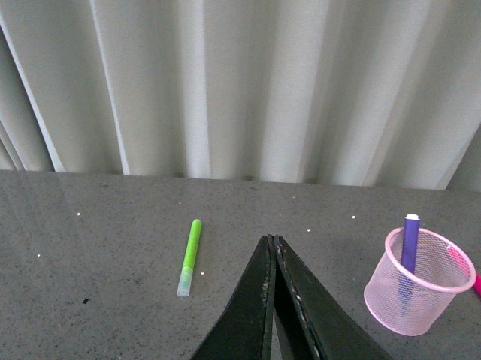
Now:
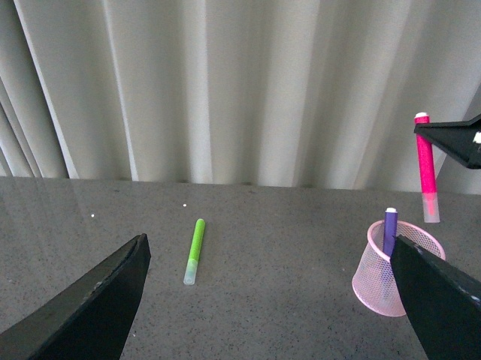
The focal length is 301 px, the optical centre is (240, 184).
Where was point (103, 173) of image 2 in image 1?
[92, 166]
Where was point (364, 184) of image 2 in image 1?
[375, 180]
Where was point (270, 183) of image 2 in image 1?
[272, 178]
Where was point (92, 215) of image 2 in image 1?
[78, 214]
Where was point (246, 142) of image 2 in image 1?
[248, 134]
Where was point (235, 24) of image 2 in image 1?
[237, 0]
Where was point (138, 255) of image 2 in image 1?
on the gripper
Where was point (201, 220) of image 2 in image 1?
[198, 221]
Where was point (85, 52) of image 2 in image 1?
[66, 31]
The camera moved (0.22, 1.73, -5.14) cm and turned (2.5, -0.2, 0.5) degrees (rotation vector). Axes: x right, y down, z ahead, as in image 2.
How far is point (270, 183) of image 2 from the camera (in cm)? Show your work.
In image 1: (272, 178)
Lens distortion: small
With the camera's turn undone = (272, 178) rotated by (-2.5, 0.2, -0.5) degrees = (273, 191)
Disparity in y = 191 - 183 = 8 px, too small to triangulate
Estimated depth ≈ 66.6 cm
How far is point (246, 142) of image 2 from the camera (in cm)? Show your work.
In image 1: (248, 134)
Lens distortion: small
With the camera's turn undone = (248, 134) rotated by (-2.5, 0.2, -0.5) degrees = (249, 147)
Disparity in y = 147 - 142 = 5 px, too small to triangulate
Estimated depth ≈ 63.0 cm
